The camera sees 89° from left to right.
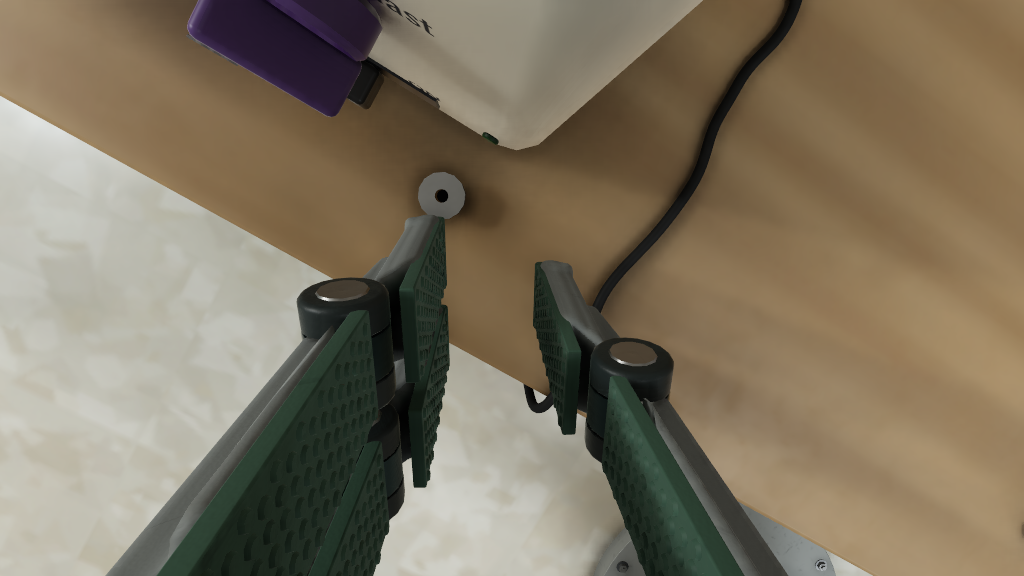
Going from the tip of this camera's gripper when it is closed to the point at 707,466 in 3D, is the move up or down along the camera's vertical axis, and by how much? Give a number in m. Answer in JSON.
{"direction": "down", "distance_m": 0.023}

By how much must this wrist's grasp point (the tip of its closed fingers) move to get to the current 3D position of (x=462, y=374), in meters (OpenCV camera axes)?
(-0.094, 0.166, 0.891)

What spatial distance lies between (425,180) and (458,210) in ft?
0.062

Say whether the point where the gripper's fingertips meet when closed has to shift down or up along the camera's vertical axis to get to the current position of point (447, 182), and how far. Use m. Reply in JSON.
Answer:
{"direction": "up", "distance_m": 0.057}

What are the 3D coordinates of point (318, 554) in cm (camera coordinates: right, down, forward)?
(-3.5, 4.8, 9.4)

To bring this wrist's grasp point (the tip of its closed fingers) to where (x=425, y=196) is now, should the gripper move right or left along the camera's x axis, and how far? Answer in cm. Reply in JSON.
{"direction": "left", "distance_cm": 3.1}

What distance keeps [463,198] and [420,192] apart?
0.062 ft

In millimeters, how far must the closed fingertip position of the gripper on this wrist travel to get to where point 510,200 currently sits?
84

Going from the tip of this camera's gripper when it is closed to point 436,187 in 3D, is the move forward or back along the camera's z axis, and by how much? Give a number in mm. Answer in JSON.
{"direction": "forward", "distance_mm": 52}

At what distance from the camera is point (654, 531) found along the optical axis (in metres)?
0.094

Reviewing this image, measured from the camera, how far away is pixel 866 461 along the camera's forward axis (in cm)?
27.7

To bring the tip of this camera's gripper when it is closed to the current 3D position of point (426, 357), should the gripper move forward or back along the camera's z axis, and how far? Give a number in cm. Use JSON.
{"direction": "back", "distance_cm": 3.5}

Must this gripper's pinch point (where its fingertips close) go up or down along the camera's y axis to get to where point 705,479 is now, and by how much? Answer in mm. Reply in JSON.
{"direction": "down", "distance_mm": 25}

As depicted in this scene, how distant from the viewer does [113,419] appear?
1.038 meters

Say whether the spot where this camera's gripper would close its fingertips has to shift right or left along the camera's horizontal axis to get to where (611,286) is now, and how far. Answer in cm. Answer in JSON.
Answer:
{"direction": "right", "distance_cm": 5.4}

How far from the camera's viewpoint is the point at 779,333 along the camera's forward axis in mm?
261

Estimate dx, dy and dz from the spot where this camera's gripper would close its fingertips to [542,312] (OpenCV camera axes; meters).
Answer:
(0.017, -0.003, -0.004)

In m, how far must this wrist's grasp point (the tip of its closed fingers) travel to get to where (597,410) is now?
0.059

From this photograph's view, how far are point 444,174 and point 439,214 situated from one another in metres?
0.017

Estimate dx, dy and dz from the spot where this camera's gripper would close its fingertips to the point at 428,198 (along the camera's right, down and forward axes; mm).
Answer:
(-30, -50, 52)
